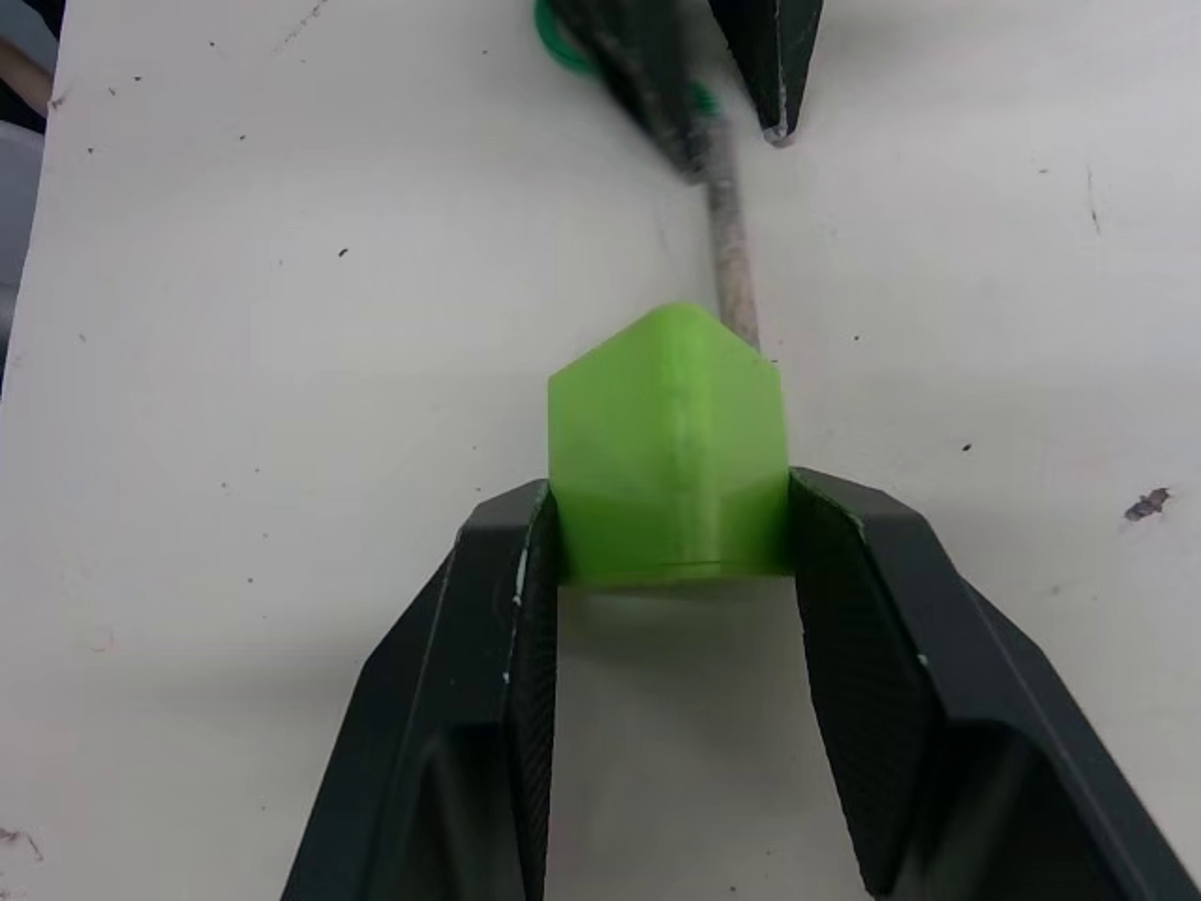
In reality, the lime green block @ x=668, y=440 is 3cm wide.
Seen from the camera, the lime green block @ x=668, y=440 lies at a depth of 8cm.
